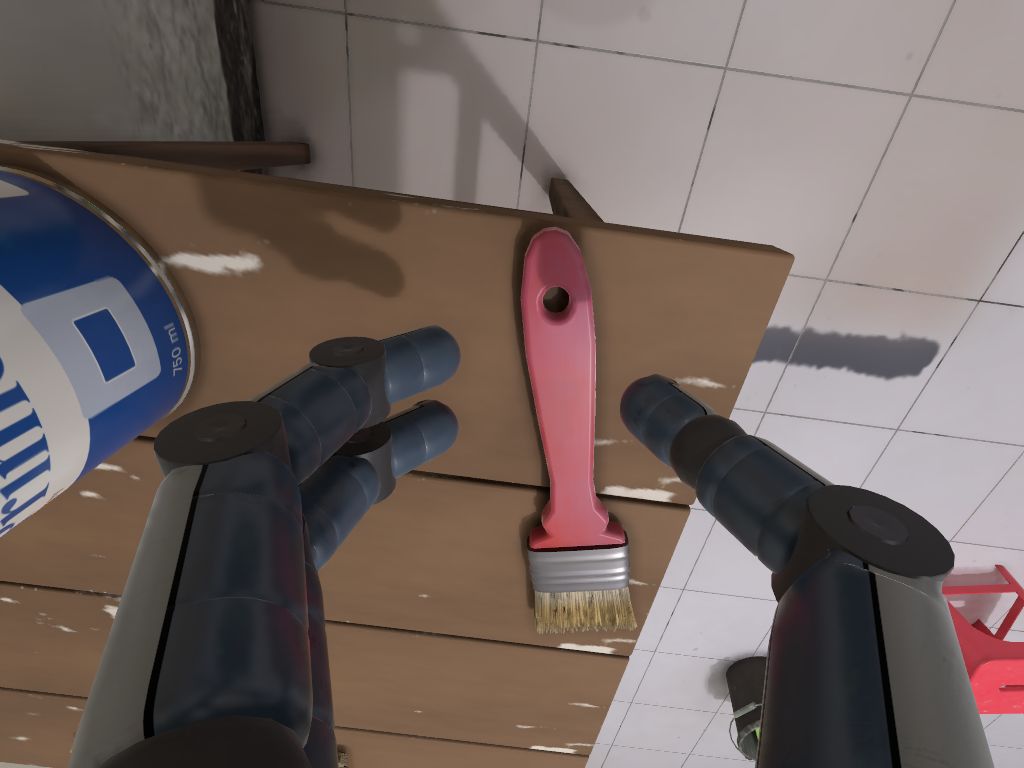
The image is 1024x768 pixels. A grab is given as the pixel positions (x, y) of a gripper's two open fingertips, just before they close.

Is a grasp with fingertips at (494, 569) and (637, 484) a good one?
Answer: Yes

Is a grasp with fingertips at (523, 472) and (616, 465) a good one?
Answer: Yes

